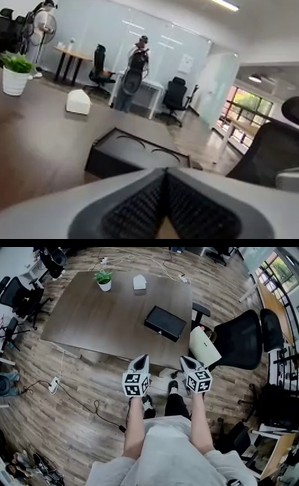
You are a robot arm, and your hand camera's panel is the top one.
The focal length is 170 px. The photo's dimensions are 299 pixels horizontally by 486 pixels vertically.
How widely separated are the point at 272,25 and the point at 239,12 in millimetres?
960

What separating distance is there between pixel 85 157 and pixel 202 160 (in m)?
2.575

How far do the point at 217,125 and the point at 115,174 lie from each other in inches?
185.41

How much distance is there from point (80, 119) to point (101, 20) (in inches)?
164.11

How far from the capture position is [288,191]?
0.503ft

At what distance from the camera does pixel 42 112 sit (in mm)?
555

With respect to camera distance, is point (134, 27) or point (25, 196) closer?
point (25, 196)

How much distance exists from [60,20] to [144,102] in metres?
3.183

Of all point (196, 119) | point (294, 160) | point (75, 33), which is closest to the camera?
point (294, 160)

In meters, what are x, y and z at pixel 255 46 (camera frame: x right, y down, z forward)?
(2.780, -1.824, 3.641)

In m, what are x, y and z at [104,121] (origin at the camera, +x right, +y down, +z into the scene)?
(-0.189, 0.012, 0.717)

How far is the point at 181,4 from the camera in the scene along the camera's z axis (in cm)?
363.9

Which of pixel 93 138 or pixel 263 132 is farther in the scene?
pixel 263 132

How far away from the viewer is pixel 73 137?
506mm

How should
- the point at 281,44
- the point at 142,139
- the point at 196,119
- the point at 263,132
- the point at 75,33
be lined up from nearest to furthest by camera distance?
the point at 142,139, the point at 263,132, the point at 281,44, the point at 75,33, the point at 196,119

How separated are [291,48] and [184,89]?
2.591 metres

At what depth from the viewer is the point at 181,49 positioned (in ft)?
13.168

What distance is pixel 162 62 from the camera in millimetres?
4102

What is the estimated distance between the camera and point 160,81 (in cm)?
424.8

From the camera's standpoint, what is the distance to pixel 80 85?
155.38 inches

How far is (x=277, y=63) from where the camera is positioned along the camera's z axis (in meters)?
2.898

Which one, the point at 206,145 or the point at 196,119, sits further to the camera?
the point at 196,119

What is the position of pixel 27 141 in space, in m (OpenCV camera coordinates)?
(-0.311, 0.067, 0.391)
